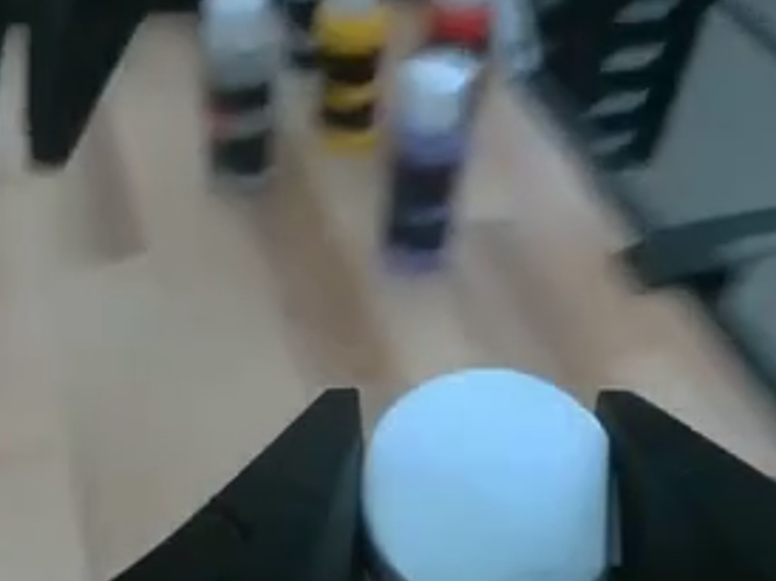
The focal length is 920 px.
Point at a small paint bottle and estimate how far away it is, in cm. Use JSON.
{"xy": [352, 9], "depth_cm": 43.9}
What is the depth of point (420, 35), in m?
0.582
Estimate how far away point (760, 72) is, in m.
2.221
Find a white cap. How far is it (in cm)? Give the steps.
Position in the image: (440, 72)
Edges: (434, 132), (442, 50)
Span in the image = √((442 − 434)² + (132 − 50)²) = 82 px
True span ≈ 3.3 cm
Distance from the camera = focal length × true span / span in the image = 920 × 3.3 / 82 = 37.0 cm
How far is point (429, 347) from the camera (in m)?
0.393
